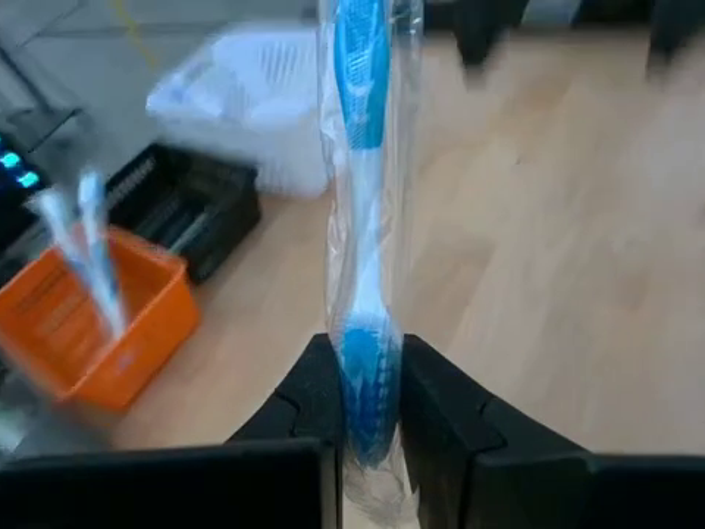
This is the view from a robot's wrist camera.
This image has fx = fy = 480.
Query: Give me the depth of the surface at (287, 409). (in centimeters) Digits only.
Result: 7.0
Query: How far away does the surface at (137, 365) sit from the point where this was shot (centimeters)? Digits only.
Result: 31.9
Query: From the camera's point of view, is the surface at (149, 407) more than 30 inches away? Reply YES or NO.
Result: NO.
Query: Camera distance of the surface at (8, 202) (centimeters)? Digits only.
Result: 213.0
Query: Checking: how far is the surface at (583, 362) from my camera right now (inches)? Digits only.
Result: 10.8
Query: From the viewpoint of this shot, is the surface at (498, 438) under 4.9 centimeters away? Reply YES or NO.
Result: NO.
